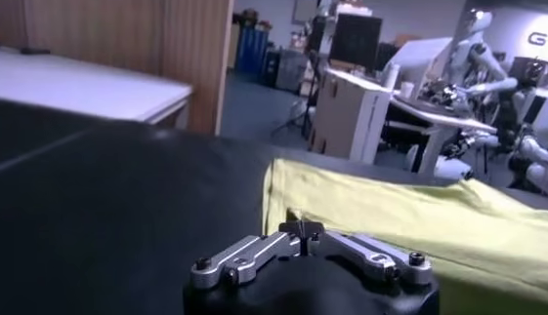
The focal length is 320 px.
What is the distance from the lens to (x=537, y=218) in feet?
1.767

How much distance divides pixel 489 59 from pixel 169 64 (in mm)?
2453

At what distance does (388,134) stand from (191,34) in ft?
11.030

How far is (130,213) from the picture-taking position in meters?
0.367

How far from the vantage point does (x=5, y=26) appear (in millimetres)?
1350

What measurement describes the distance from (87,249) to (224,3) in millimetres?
912

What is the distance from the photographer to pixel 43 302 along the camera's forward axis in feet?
0.795

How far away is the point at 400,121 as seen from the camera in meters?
4.007

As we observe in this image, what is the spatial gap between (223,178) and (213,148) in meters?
0.121

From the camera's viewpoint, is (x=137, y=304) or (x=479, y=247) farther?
(x=479, y=247)

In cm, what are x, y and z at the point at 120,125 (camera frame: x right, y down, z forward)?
(-29.2, -6.2, 62.1)

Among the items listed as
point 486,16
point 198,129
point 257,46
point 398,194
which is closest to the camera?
point 398,194

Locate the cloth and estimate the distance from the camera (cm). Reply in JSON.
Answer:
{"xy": [414, 223], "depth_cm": 45.0}

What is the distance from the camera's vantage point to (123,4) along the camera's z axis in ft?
4.259

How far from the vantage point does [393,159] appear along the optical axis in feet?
11.142

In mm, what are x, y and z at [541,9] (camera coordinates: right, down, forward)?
(5079, -2812, 5755)

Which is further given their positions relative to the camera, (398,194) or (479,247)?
(398,194)

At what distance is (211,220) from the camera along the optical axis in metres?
0.381
